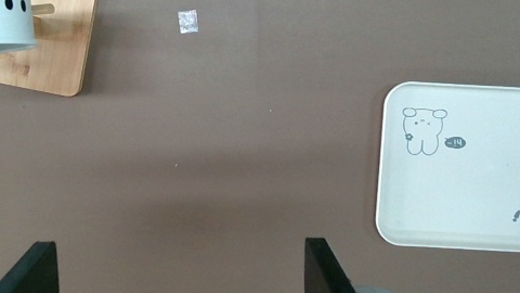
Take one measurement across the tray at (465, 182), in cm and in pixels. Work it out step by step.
Actual size ≈ 21.7 cm
Edge pixels: (463, 247), (472, 86)
Apparent size = √((472 - 463)² + (247 - 86)²) = 161 px
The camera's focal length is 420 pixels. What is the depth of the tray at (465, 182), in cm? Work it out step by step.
Depth = focal length · actual size / apparent size = 420 · 21.7 / 161 = 56.6 cm
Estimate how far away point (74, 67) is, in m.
0.55
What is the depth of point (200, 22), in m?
0.56
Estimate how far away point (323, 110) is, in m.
0.56
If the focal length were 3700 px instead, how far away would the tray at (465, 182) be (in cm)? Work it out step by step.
Depth = focal length · actual size / apparent size = 3700 · 21.7 / 161 = 498.7 cm
